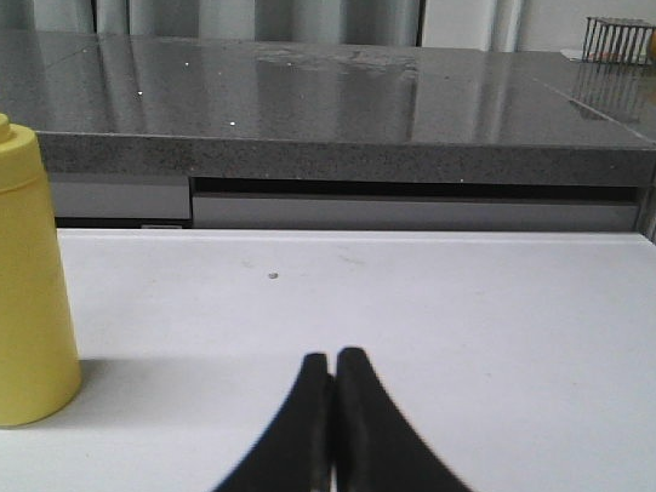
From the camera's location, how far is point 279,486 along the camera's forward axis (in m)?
0.071

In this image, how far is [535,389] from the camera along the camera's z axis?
393 mm

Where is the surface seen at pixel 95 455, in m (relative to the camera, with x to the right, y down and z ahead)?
(-0.127, 0.114, 0.332)

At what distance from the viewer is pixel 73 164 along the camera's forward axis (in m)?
0.547

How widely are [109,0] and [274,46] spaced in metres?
0.303

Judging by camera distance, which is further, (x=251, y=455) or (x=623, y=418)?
(x=623, y=418)

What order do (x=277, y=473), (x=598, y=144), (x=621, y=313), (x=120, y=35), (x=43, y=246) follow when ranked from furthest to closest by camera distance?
(x=120, y=35)
(x=598, y=144)
(x=621, y=313)
(x=43, y=246)
(x=277, y=473)

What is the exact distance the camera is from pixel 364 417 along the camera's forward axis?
8.8 cm

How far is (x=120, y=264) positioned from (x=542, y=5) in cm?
92.7

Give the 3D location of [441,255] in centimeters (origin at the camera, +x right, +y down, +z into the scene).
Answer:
(10.7, 0.9, 56.1)

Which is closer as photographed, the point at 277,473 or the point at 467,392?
the point at 277,473

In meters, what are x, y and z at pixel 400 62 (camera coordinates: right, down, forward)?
(0.116, -0.292, 0.945)

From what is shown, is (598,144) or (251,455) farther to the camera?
(598,144)

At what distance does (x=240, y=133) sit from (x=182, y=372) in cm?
24.8

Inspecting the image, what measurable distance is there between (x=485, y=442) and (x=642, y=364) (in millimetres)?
151

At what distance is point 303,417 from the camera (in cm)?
8.8

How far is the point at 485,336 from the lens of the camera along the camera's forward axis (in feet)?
1.460

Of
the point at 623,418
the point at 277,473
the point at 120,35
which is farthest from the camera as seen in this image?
the point at 120,35

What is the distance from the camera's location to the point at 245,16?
1.086 m

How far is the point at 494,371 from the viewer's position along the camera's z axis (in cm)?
40.9

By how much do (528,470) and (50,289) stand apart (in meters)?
0.278

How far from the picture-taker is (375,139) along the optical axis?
0.561m

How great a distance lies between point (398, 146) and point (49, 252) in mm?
332
